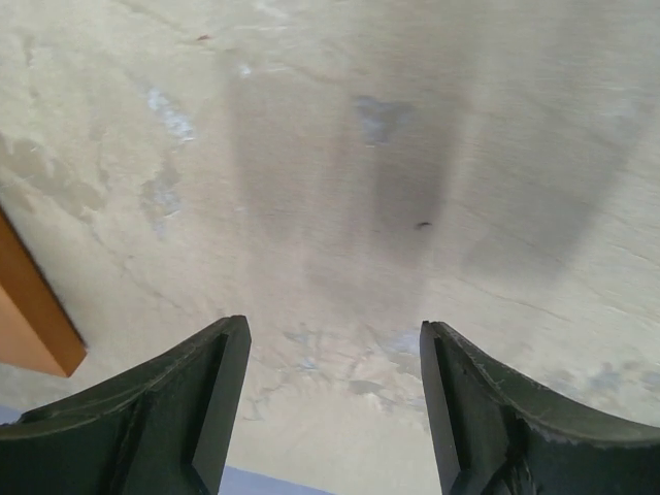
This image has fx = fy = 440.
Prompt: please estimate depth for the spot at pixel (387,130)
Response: approximately 13cm

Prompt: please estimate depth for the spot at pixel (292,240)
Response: approximately 17cm

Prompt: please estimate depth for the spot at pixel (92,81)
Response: approximately 15cm

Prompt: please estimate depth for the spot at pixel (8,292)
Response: approximately 21cm

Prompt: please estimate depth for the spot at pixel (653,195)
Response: approximately 12cm

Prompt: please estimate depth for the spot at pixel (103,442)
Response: approximately 6cm

